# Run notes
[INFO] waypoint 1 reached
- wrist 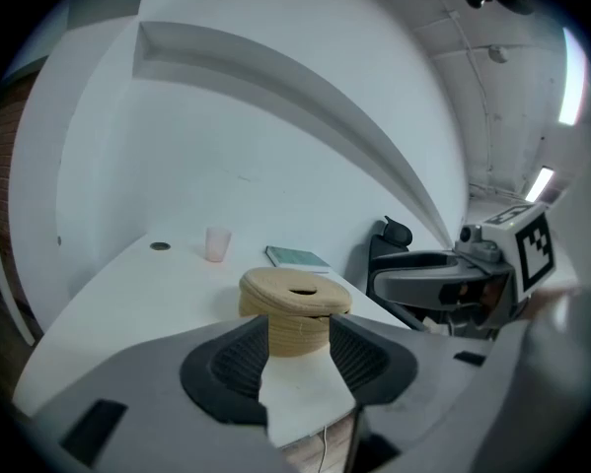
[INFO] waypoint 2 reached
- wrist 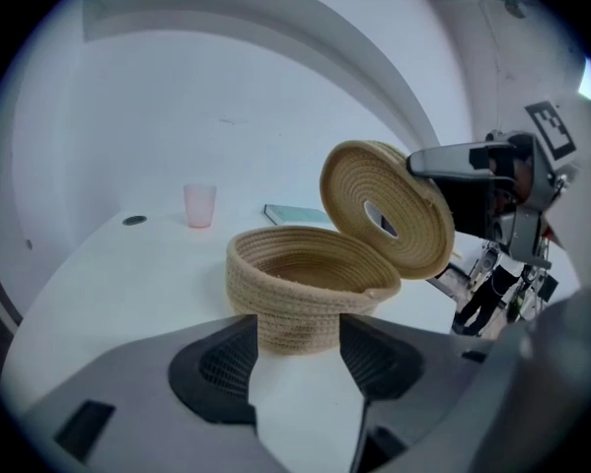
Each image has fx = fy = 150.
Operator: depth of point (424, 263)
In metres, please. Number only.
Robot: 0.163
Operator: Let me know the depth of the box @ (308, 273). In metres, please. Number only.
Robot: 0.248
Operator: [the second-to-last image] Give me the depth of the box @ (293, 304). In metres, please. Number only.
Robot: 0.196
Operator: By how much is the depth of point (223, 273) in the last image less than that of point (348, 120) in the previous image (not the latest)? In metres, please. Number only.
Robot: 0.377
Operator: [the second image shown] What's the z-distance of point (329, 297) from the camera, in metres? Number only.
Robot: 0.105
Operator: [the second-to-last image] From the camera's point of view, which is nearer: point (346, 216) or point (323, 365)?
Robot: point (323, 365)
